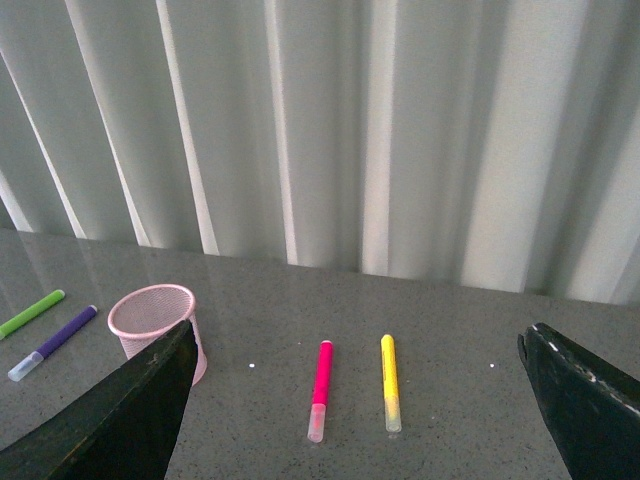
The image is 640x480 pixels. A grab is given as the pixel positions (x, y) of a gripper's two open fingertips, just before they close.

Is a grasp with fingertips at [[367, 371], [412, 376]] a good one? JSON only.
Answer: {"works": true}

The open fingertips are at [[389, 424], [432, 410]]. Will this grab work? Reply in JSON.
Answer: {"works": false, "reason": "slips"}

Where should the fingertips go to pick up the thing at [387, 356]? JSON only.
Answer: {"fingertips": [[374, 375], [405, 377]]}

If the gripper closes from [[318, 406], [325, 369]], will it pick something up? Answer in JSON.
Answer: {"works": false, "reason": "too_narrow"}

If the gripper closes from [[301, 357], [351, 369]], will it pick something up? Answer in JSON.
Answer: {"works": true}

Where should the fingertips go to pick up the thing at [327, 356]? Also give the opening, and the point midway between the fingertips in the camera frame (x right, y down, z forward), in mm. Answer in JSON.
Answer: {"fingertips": [[306, 384], [338, 387]], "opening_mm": 37, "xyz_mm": [3, 162, 458]}

